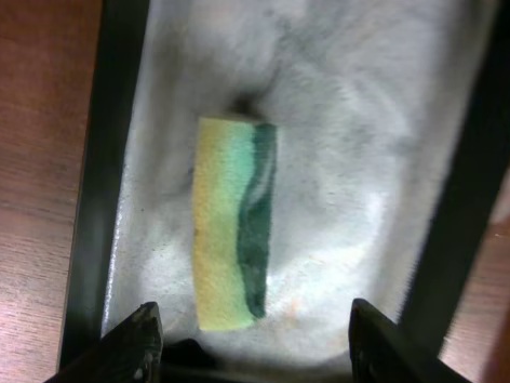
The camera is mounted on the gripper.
- Along its longest axis, how long is the sponge seen at (237, 144) in centimetres?
- 9.1cm
- What's the depth to the sponge seen at (237, 144) in centimetres?
- 13.7cm
